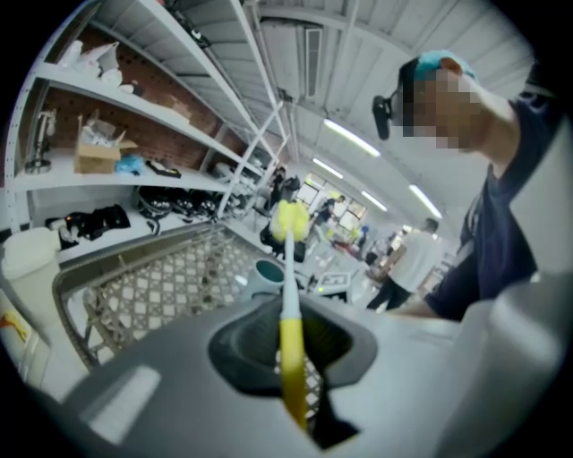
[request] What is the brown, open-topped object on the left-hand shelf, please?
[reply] A cardboard box.
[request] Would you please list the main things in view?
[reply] There are metal shelves with assorted items, a cardboard box, a patterned mesh basket, a teal cup, a white bucket, a yellow and white stick with a yellow head, ceiling lights and several people.
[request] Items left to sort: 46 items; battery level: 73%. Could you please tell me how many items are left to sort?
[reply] 46 items.
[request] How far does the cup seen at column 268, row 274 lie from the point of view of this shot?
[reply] Close to 0.31 m.
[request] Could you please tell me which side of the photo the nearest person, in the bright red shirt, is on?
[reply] The nearest person is on the right, but their shirt is dark navy rather than red.
